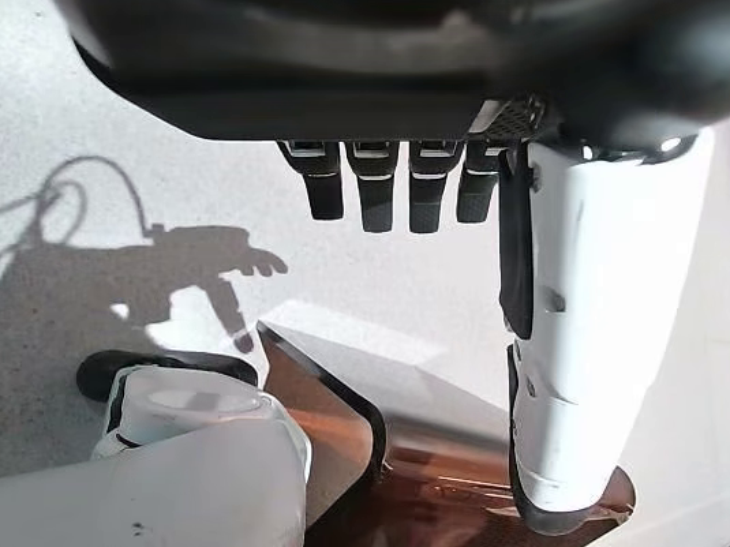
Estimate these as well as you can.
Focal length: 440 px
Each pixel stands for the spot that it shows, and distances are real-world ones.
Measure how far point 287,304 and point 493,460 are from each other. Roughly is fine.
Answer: 15 in
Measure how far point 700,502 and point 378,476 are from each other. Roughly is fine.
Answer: 53 in
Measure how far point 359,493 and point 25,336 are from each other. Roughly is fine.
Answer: 16 in
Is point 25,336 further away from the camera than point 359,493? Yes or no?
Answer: yes
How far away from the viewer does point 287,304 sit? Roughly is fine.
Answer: 24 in
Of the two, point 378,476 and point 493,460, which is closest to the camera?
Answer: point 378,476
